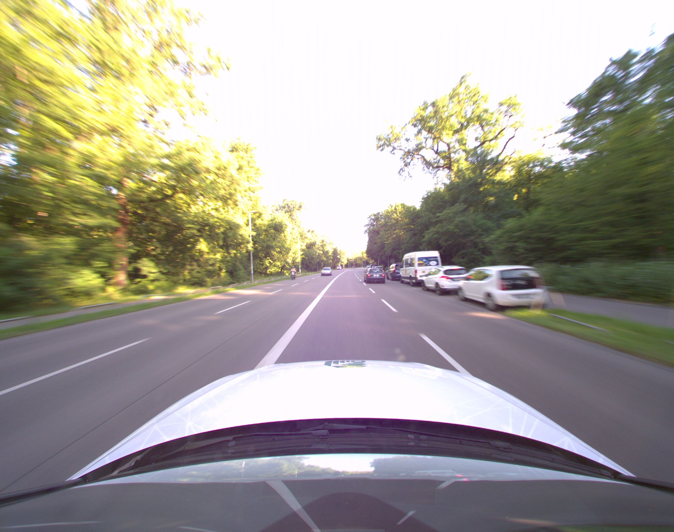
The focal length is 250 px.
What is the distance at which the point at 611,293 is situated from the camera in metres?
9.01

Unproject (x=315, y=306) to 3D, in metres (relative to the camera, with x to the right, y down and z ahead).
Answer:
(-1.00, 1.57, 9.53)

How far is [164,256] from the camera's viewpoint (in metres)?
21.6

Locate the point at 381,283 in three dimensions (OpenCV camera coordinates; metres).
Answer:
(3.37, 1.61, 21.36)

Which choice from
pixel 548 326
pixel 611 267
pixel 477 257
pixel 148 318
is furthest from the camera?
pixel 477 257

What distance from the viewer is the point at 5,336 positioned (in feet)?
18.3

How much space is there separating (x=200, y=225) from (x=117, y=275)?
21.7 feet

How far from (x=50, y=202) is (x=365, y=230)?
68933 mm

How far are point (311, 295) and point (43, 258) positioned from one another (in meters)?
10.8

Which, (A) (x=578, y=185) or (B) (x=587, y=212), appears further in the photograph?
(B) (x=587, y=212)

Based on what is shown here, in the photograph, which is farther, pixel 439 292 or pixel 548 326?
pixel 439 292

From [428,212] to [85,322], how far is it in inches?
877

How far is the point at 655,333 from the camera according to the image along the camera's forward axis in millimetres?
4808

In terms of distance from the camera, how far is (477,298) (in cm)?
938

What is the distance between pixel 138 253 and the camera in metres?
21.7

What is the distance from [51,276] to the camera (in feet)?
33.5

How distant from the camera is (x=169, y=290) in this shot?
18896mm

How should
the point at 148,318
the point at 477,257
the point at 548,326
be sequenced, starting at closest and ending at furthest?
the point at 548,326, the point at 148,318, the point at 477,257

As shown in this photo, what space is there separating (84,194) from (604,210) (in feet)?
70.6

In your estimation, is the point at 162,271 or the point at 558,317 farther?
the point at 162,271

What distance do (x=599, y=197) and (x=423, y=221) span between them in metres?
13.7

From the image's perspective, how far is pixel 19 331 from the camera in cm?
593

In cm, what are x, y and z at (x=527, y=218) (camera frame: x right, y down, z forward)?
(1034, -254, 1404)
